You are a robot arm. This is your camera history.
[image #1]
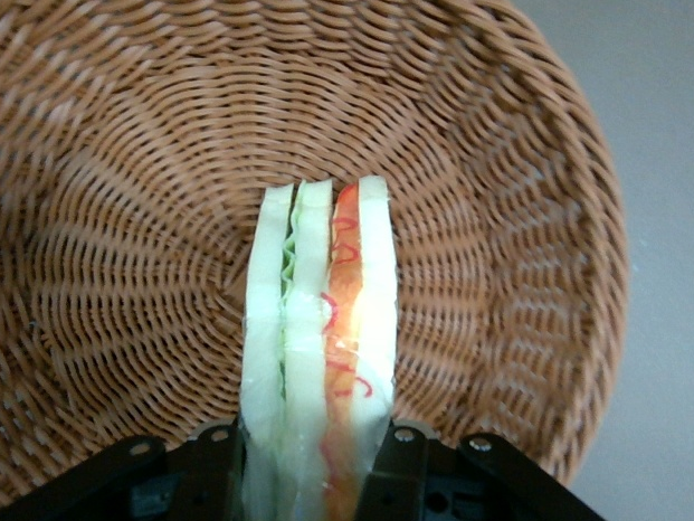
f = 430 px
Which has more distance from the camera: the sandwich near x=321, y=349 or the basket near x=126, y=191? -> basket
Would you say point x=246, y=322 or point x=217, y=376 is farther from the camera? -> point x=217, y=376
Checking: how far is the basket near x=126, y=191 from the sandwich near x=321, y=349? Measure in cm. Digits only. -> 12.8
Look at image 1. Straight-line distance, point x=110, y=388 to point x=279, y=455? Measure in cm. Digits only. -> 12.9
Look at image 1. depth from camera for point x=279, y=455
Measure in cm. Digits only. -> 11.6
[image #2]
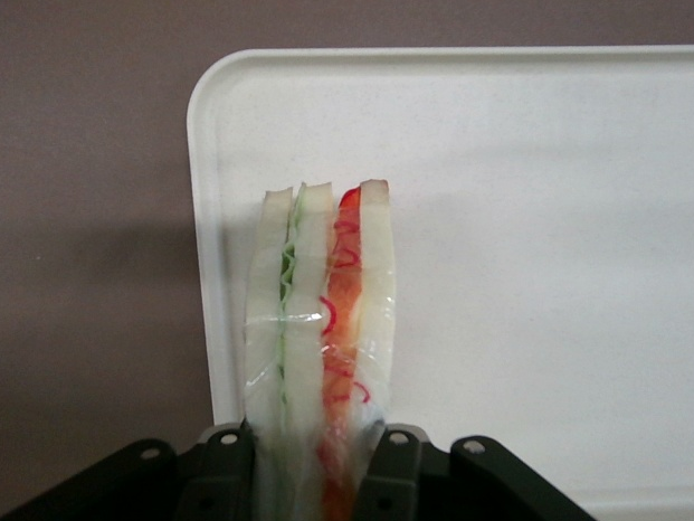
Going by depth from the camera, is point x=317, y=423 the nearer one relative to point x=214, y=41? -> yes
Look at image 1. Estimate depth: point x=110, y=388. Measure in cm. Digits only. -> 20.4
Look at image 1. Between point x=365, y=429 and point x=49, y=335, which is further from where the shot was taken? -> point x=49, y=335
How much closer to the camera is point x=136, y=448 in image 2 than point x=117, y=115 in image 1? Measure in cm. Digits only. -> 8.3
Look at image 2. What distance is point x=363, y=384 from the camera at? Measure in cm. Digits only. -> 12.5
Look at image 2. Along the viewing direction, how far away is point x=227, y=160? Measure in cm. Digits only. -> 22.1
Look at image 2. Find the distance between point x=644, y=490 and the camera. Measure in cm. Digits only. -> 26.0
